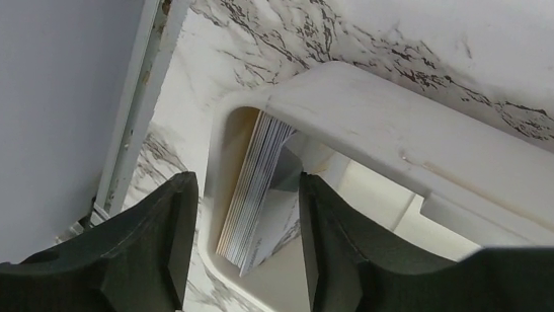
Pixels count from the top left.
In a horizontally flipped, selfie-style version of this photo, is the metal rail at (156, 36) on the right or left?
Right

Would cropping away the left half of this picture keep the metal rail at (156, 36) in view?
No

